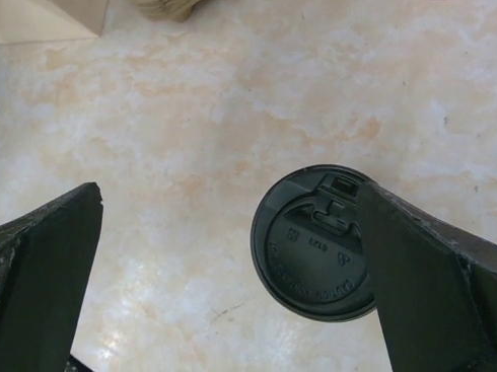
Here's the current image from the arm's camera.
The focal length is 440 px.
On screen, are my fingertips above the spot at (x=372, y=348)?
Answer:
Yes.
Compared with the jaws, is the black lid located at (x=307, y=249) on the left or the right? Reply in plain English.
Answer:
To bring the tool in line with the black lid located at (x=307, y=249), nudge it right.
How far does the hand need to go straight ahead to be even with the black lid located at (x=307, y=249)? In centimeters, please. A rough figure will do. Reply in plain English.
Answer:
The approach-axis offset between the TCP and the black lid located at (x=307, y=249) is 3 centimeters.
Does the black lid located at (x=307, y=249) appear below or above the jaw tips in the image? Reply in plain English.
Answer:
The black lid located at (x=307, y=249) appears below the jaw tips in the image.
